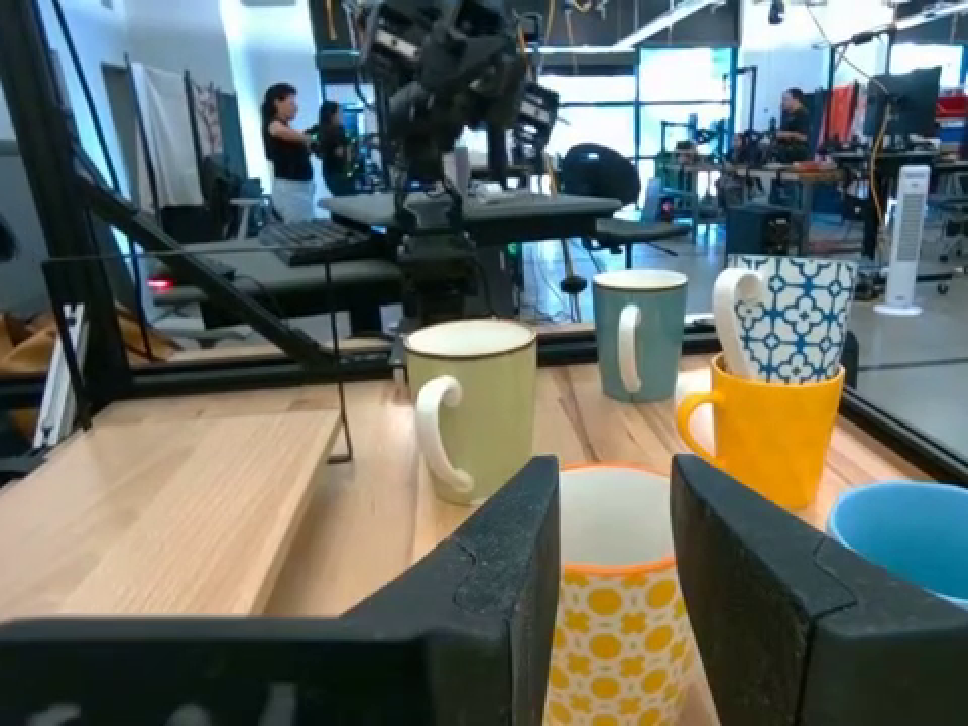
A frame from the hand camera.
Is the yellow-patterned mug @ (616, 608) or the orange-yellow mug @ (777, 428) nearer my end effector?

yellow-patterned mug

